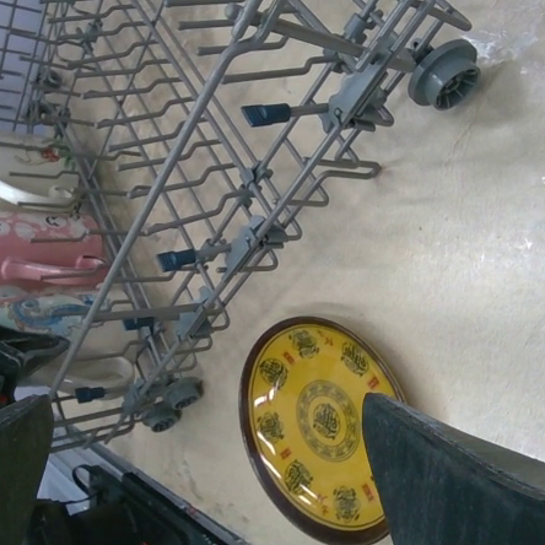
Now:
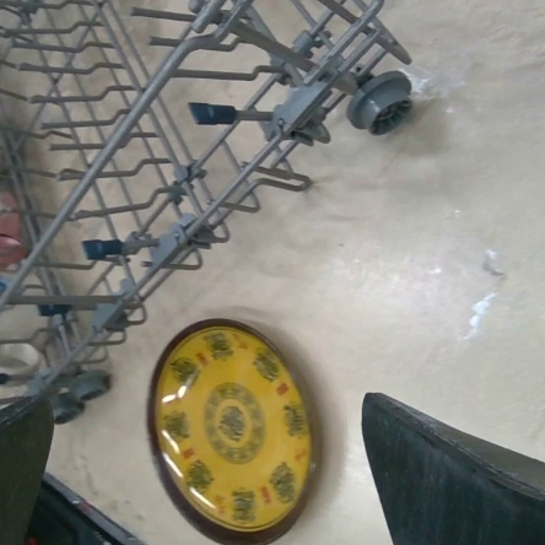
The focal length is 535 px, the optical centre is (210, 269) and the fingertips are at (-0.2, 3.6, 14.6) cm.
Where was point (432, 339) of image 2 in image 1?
[530, 318]
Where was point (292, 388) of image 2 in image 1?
[384, 381]
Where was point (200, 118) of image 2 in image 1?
[254, 120]
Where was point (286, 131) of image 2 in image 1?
[344, 121]
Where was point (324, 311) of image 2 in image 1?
[409, 298]
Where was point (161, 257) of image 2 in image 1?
[234, 261]
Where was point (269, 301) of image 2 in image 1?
[351, 294]
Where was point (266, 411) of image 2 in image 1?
[359, 407]
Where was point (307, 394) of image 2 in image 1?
[400, 386]
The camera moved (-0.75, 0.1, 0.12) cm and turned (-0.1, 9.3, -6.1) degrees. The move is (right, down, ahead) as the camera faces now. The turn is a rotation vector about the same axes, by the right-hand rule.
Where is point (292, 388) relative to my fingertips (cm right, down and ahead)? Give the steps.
Same point in image 1: (384, 381)
Lens distortion: small
With the camera's turn undone = (384, 381) rotated by (0.1, -9.3, 6.1) degrees = (280, 389)
Shift in x = 280 - 292 = -12 px
Pixels from centre = 280 - 210 = 70 px
Depth = (focal length * move right - pixels from centre * move ahead) / shift = (535 * (-0.75) - 70 * 0.12) / (-12) = (-401.25 - 8.4) / (-12) = -409.65 / (-12) = 34.1 cm
Right of the camera = (x - centre x) * depth / focal length = (292 - 210) * 34.1 / 535 = 5.2 cm
Down from the camera = (y - centre y) * depth / focal length = (388 - 269) * 34.1 / 535 = 7.6 cm
Offset = (right, down, depth) - fingertips = (5.2, 7.6, 34.1) - (-0.2, 3.6, 14.6) = (5.4, 4.0, 19.5) cm
Would closing now pinch that exact spot? no
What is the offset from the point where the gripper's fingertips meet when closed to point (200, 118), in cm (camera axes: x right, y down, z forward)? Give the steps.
Same point in image 1: (254, 120)
Lens distortion: small
With the camera's turn undone = (254, 120) rotated by (0.1, -9.3, 6.1) degrees = (183, 120)
Shift in x = 183 - 200 = -17 px
Pixels from centre = 183 - 210 = -27 px
Depth = (focal length * move right - pixels from centre * move ahead) / shift = (535 * (-0.75) - (-27) * 0.12) / (-17) = (-401.25 - (-3.24)) / (-17) = -398.01 / (-17) = 23.4 cm
Right of the camera = (x - centre x) * depth / focal length = (200 - 210) * 23.4 / 535 = -0.4 cm
Down from the camera = (y - centre y) * depth / focal length = (118 - 269) * 23.4 / 535 = -6.6 cm
Offset = (right, down, depth) - fingertips = (-0.4, -6.6, 23.4) - (-0.2, 3.6, 14.6) = (-0.2, -10.2, 8.8) cm
Would closing now pinch that exact spot? no
